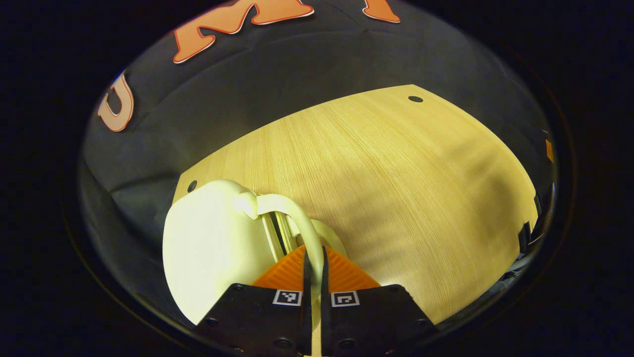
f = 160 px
Prompt: Say the depth of the point at (363, 81). (in centimetres) Roughly is fine.
Response: 42

Prompt: What is the Euclidean distance between the suitcase handle seen at (297, 218) and the point at (224, 253)? (in centimetres) Roughly is fine.
Response: 8

Prompt: Please compute the straight-line distance between the cream suitcase seen at (213, 243) and the point at (252, 108). (in centimetres) Roughly is fine.
Response: 45

Prompt: Q: distance between the point at (253, 215) and the point at (209, 144)? (in centimetres) Roughly is fine.
Response: 50

Prompt: how much further back is the point at (209, 144) compared to the suitcase handle seen at (297, 218)
(in centimetres) Roughly is fine.
Response: 34

Prompt: Let me know the depth of the point at (253, 215). (in centimetres) Roughly is fine.
Response: 15

